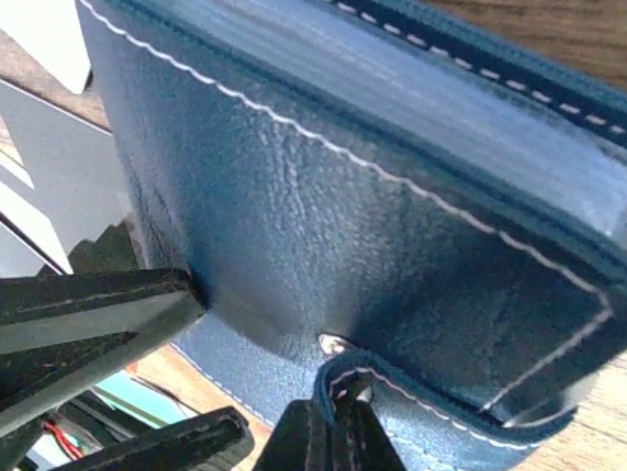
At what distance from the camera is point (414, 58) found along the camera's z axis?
63 mm

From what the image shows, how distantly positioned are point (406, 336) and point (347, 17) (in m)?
0.041

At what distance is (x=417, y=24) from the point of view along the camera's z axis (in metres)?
0.064

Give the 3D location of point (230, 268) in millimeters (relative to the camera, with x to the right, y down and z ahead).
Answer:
(-13, 5, 95)

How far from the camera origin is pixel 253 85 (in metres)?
0.061

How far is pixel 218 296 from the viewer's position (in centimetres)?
10.7

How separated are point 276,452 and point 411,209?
3.6 cm

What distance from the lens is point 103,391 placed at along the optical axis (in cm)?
31.7

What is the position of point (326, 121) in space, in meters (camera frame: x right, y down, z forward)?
(0.001, -0.011, 0.059)

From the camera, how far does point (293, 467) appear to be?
2.76 inches

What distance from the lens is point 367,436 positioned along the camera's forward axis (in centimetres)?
7.8

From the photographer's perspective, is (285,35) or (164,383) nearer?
(285,35)

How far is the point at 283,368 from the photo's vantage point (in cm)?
11.2

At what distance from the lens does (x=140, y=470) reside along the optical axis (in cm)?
8.9

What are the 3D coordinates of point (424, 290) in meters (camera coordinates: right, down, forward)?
(0.013, 0.006, 0.069)

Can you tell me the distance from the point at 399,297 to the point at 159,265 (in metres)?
0.062

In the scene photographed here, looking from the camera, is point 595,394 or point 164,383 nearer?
point 595,394

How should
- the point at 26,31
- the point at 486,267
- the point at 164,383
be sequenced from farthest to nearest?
the point at 164,383 → the point at 26,31 → the point at 486,267

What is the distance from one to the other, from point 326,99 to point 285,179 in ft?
0.043

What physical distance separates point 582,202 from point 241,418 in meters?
0.066

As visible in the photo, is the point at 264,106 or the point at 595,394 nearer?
the point at 264,106

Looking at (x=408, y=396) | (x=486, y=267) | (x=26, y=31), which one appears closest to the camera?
(x=486, y=267)
